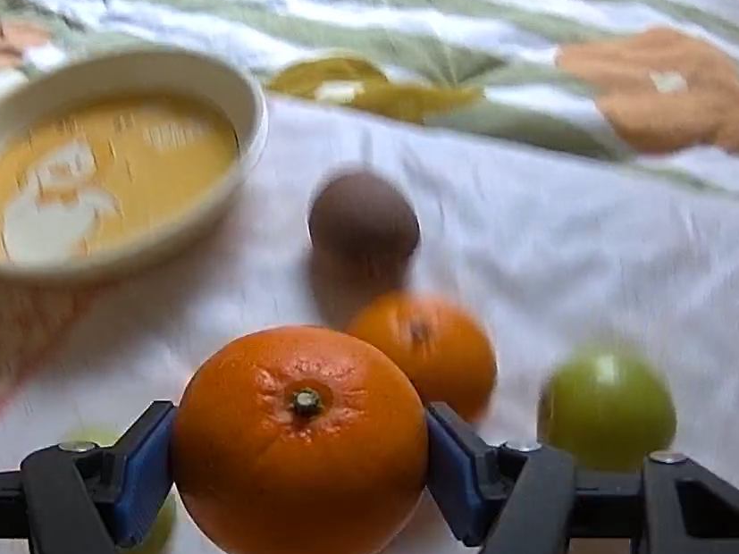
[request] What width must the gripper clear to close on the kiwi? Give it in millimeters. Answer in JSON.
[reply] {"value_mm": 55}
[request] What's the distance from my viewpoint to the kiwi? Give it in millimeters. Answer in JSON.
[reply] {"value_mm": 298}
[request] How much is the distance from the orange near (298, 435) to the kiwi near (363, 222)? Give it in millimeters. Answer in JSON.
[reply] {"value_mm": 194}
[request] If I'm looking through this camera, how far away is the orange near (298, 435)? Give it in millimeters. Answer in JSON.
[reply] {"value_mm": 113}
